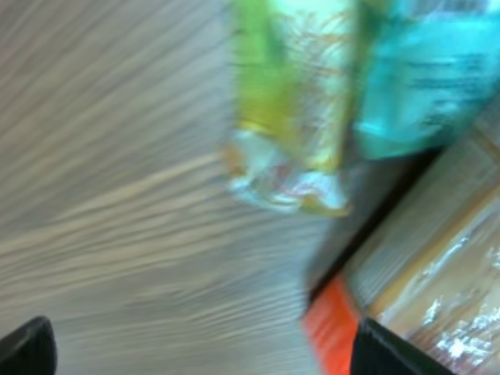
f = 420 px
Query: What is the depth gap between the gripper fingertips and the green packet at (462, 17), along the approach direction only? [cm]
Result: 8.0
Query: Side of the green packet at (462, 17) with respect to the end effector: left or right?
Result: right
